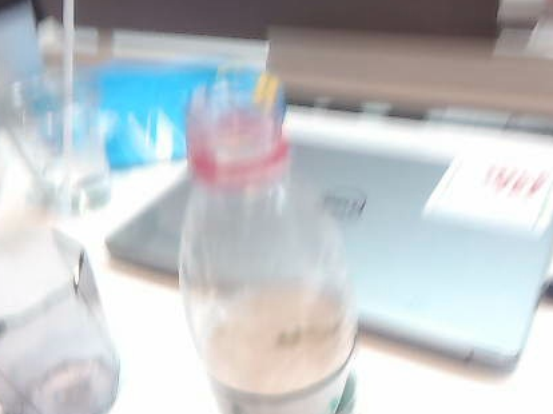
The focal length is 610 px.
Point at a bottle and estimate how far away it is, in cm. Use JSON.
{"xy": [265, 289], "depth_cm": 19.0}
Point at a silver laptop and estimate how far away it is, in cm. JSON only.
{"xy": [449, 285], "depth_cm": 40.0}
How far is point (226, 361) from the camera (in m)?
0.204
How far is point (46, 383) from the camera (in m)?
0.331
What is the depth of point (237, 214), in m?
0.184
